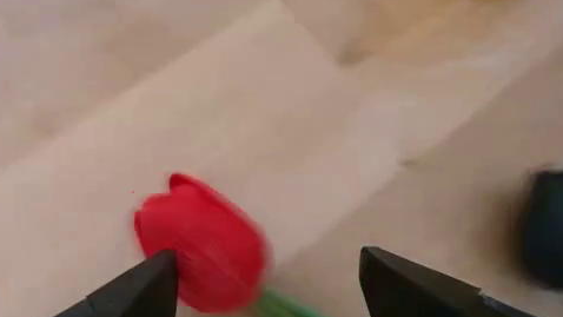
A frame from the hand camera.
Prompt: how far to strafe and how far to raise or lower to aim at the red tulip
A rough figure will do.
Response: 2 centimetres to the left and 1 centimetre up, then it's aligned.

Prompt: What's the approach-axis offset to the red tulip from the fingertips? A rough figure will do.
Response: 1 centimetre from the fingertips.

